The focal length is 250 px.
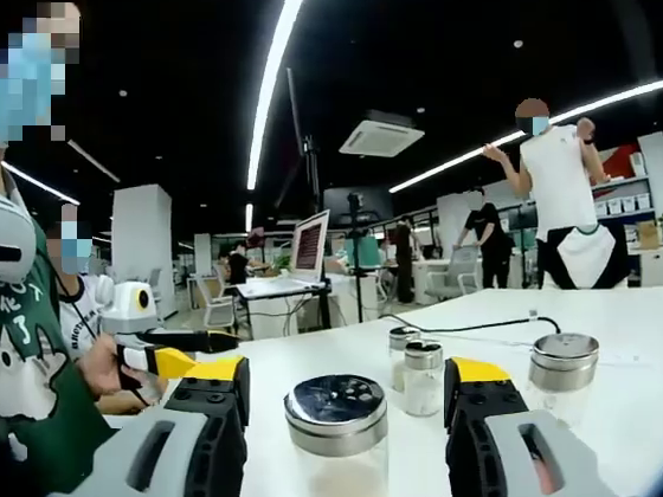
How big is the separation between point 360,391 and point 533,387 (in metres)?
0.119

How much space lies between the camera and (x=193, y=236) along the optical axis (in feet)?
16.328

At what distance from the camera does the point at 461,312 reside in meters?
0.684

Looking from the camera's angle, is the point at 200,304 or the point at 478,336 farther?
the point at 200,304

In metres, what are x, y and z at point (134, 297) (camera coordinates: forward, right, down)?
(0.247, -0.259, 0.064)

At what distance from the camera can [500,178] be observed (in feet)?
15.144

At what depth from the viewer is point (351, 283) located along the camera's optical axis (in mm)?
2188

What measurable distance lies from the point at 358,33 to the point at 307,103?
1.128 m

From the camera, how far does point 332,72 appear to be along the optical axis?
6.665 feet

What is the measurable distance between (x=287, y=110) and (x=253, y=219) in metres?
3.074

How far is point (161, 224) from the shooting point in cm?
375.3

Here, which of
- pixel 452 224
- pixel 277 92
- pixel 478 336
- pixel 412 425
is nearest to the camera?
pixel 412 425

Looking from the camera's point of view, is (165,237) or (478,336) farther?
(165,237)

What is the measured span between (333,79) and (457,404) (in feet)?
8.985

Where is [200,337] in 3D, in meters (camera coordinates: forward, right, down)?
(0.300, -0.184, 0.124)

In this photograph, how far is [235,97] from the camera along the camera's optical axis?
2.248 meters

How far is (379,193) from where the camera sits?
2.251 m
